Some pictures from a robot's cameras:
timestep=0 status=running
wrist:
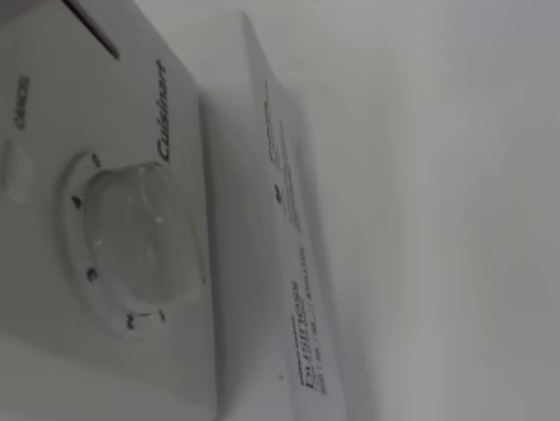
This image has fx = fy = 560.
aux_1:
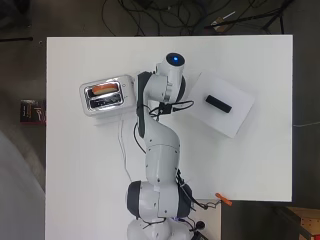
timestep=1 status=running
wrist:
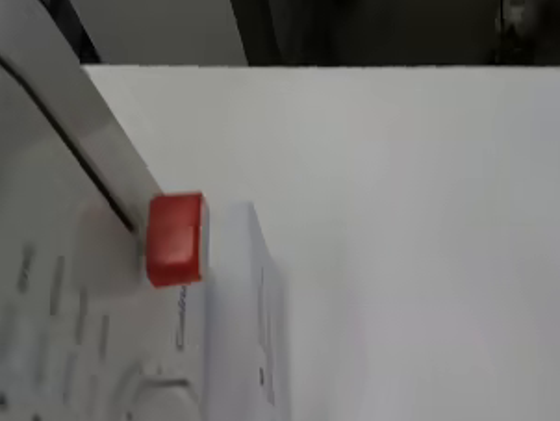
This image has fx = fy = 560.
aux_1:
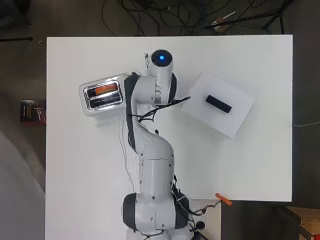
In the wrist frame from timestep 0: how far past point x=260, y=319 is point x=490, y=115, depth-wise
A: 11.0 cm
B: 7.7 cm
B
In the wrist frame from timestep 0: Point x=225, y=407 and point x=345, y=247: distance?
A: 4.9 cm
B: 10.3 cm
B
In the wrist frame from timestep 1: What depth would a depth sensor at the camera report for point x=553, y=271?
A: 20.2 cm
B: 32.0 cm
B
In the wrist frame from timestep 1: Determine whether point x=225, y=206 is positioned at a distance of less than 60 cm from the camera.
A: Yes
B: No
A
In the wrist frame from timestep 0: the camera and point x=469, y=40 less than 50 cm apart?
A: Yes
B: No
A
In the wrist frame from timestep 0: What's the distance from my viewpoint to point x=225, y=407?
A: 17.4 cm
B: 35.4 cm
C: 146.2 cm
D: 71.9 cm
A
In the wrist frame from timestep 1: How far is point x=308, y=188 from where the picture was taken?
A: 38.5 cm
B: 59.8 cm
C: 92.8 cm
A
